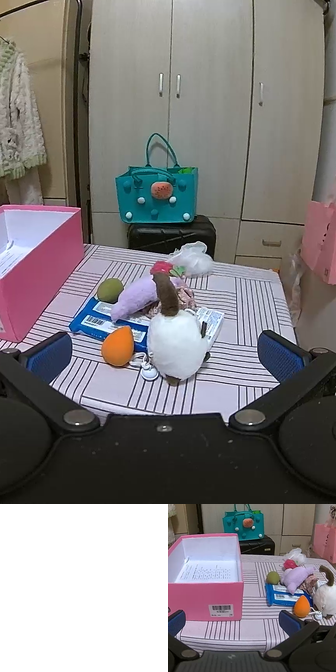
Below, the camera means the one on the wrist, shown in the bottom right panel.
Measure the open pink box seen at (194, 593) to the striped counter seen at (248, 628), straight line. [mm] 138 mm
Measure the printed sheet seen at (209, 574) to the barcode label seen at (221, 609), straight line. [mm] 205 mm
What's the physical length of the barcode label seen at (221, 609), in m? 0.050 m
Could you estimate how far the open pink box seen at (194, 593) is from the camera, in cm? 26.7 cm
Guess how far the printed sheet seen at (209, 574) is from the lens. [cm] 47.5 cm
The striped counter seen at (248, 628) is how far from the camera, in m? 0.300 m
